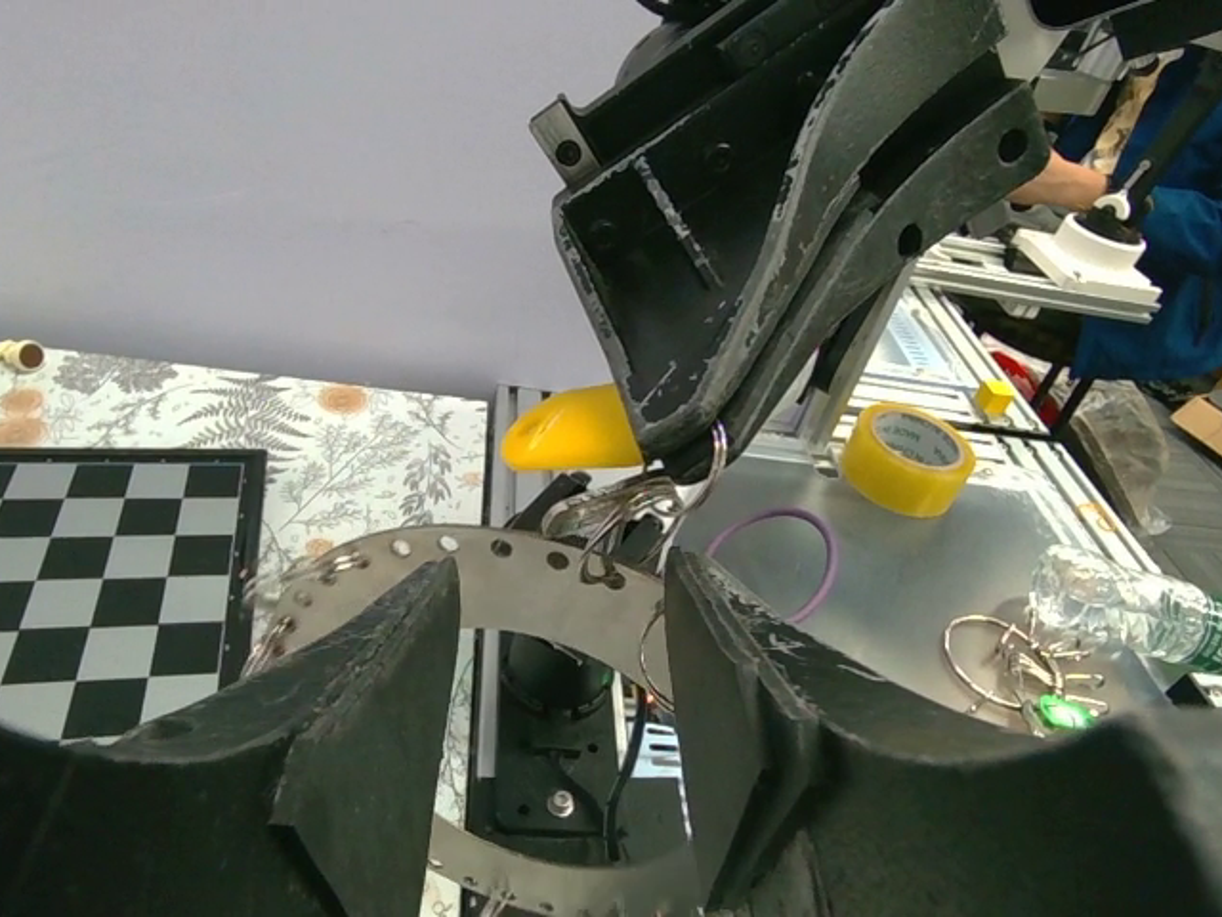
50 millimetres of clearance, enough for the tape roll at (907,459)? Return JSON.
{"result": false}

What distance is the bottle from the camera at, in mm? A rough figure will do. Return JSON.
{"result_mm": 613}

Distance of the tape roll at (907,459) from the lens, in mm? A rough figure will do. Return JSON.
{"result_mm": 702}

